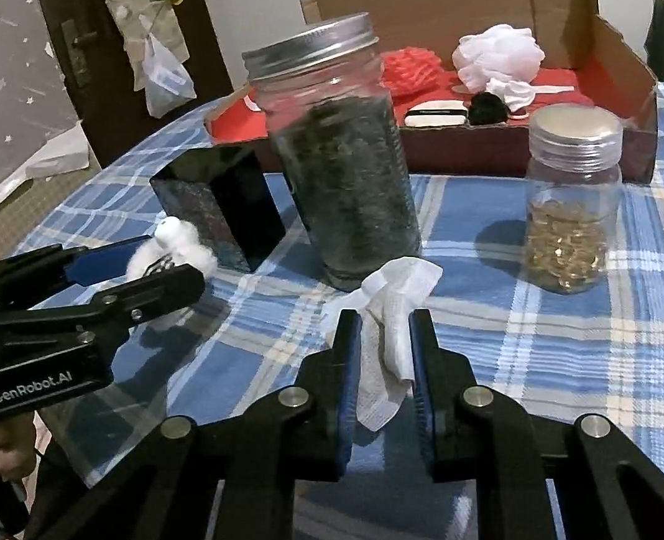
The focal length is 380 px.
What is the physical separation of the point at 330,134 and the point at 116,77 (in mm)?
1475

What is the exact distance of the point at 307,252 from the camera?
23.6 centimetres

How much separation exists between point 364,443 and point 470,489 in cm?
4.5

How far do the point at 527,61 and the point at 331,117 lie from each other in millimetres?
271

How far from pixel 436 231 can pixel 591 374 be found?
12.1 centimetres

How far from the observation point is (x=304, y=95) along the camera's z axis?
13.2 cm

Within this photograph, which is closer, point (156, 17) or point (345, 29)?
point (345, 29)

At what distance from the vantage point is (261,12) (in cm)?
137.6

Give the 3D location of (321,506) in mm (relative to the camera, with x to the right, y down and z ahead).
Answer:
(-7, 88, 123)

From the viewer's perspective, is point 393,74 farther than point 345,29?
Yes

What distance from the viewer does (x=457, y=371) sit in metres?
0.087

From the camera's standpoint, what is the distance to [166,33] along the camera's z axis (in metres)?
1.273

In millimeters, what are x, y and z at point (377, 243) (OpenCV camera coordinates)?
(21, -12, 179)

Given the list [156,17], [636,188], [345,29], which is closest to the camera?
[345,29]

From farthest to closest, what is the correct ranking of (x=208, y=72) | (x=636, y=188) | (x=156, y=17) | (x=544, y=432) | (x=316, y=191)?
(x=208, y=72) > (x=156, y=17) > (x=636, y=188) > (x=316, y=191) > (x=544, y=432)

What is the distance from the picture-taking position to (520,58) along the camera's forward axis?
285mm

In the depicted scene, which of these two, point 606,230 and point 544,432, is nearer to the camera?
point 544,432

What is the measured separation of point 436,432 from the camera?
7.2 centimetres

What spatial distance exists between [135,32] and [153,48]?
0.118 metres

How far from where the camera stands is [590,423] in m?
0.061

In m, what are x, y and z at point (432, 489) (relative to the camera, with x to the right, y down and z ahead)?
(0.032, 0.079, 0.116)

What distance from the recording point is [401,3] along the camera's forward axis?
0.385 meters

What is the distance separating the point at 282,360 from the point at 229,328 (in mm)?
43
